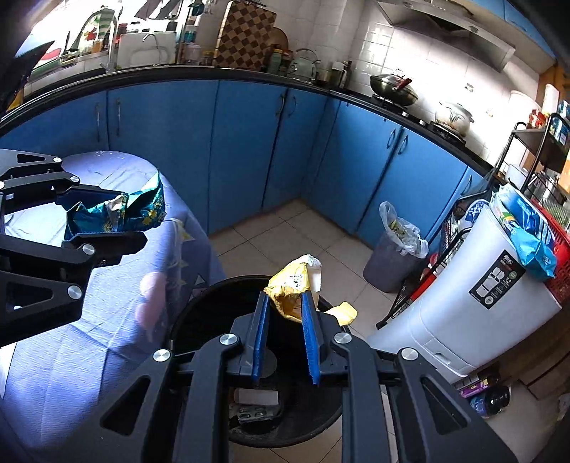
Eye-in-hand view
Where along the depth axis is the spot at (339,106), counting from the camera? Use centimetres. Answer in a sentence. Seen from the camera, the spot at (339,106) lies at a depth of 101.6 cm.
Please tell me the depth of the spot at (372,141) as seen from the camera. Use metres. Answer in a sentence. The estimated depth of the spot at (372,141) from the camera is 0.992 m.
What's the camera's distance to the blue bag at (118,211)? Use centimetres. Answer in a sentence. From where the picture was taken, the blue bag at (118,211) is about 10.6 cm away.
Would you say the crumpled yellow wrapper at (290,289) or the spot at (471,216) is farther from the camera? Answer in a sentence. Ranking the crumpled yellow wrapper at (290,289) and the spot at (471,216) by depth, the farther comes out as the spot at (471,216).
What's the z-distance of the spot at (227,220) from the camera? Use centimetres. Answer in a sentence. From the lens, the spot at (227,220) is about 107.1 cm away.
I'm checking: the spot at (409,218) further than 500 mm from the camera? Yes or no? yes
